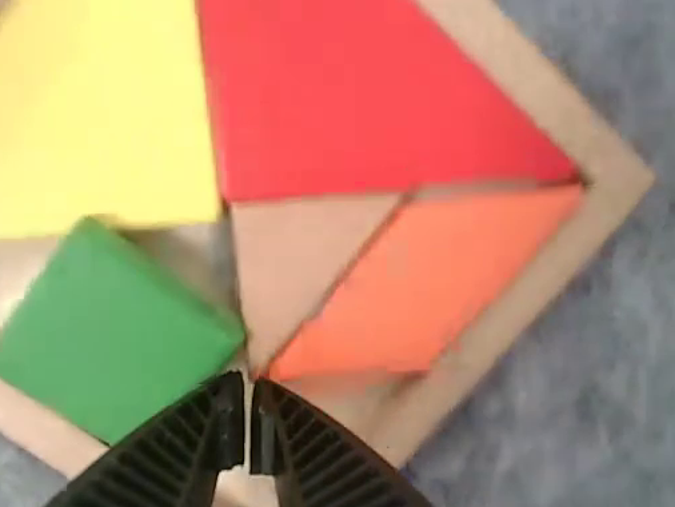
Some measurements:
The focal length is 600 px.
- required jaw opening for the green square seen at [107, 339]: 3.4 cm
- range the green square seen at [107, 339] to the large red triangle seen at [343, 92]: 6.3 cm
